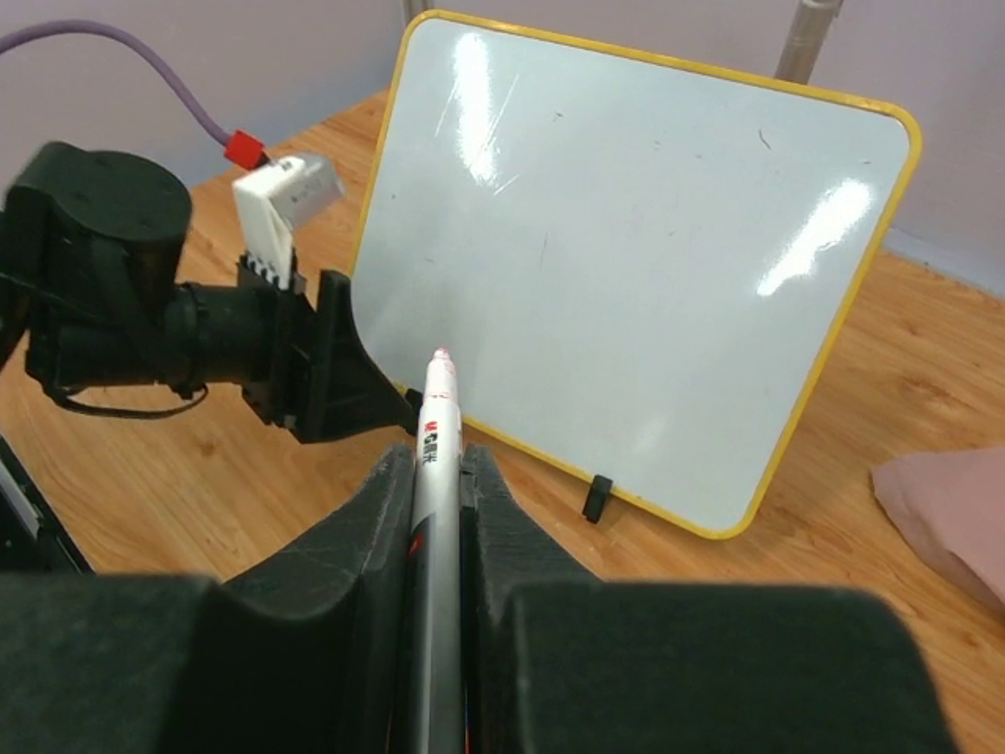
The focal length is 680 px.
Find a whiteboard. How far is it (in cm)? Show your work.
Location: (629, 203)
Edge pixels: (384, 131), (833, 337)
Span in the image = √((833 - 384)² + (337 - 131)²) = 494 px
Real span ≈ 33.9 cm
Depth = focal length × real span / span in the image = 680 × 33.9 / 494 = 46.7 cm
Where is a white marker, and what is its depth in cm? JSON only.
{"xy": [434, 668], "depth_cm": 9.0}
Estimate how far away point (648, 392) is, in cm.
45.0
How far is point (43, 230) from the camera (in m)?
0.280
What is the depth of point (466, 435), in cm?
53.9
